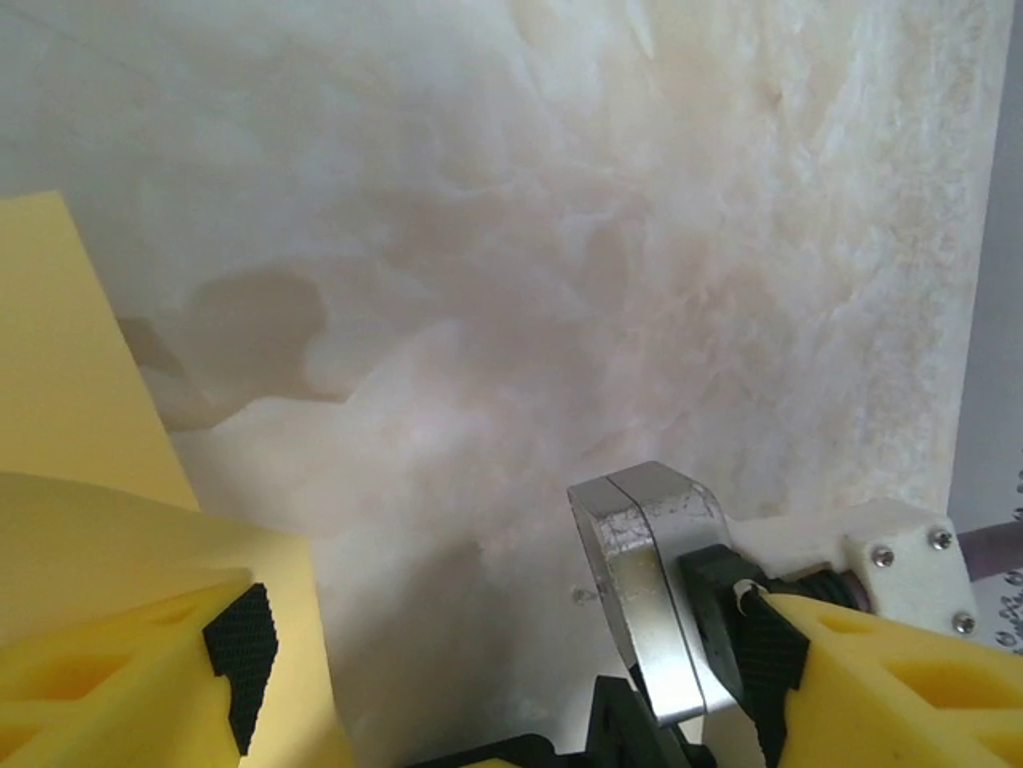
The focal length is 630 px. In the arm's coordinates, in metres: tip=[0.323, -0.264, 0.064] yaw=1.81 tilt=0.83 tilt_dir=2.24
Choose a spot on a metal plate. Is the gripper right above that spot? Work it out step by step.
Metal plate: pixel (656, 592)
Spot straight below the gripper: (332, 530)
Gap right in the image ~ 0.030 m
Gap up in the image ~ -0.003 m
Image right, in the arm's axes = (cos(yaw), sin(yaw)) = (cos(1.81), sin(1.81)) = (-0.237, 0.972)
Image up, in the arm's axes = (-sin(yaw), cos(yaw)) = (-0.972, -0.237)
Move = gap right * image right + gap up * image up = 0.030 * (-0.237, 0.972) + (-0.003) * (-0.972, -0.237) = (-0.004, 0.030) m
Target = tip + move = (0.323, -0.264) + (-0.004, 0.030) = (0.319, -0.234) m
Distance to move = sqrt((-0.004)**2 + 0.030**2) = 0.030 m
Lined up (within 0.02 m)? 0.030 >= 0.02, so no
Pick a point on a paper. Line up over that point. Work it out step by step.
Paper: pixel (72, 416)
Spot straight below the gripper: (332, 530)
Gap right in the image ~ -0.043 m
Gap up in the image ~ 0.029 m
Image right, in the arm's axes = (cos(yaw), sin(yaw)) = (cos(1.81), sin(1.81)) = (-0.237, 0.972)
Image up, in the arm's axes = (-sin(yaw), cos(yaw)) = (-0.972, -0.237)
Move = gap right * image right + gap up * image up = -0.043 * (-0.237, 0.972) + 0.029 * (-0.972, -0.237) = (-0.018, -0.049) m
Target = tip + move = (0.323, -0.264) + (-0.018, -0.049) = (0.305, -0.313) m
Distance to move = sqrt((-0.018)**2 + (-0.049)**2) = 0.052 m
Lined up before moving (within 0.02 m)? 0.052 >= 0.02, so no
